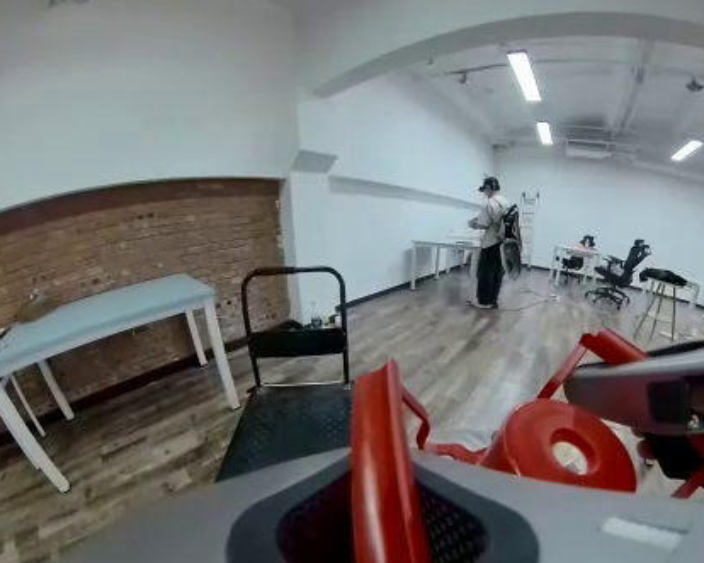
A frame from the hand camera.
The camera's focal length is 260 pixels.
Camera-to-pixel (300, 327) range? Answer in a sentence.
It's roughly 240 cm from the lens.
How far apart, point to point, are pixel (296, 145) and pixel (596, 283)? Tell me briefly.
Somewhere around 545 cm.
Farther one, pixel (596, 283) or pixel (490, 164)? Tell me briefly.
Looks like pixel (490, 164).
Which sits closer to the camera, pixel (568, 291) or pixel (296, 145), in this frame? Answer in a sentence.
It looks like pixel (296, 145) is nearer.
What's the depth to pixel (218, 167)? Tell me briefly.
Close to 171 cm.
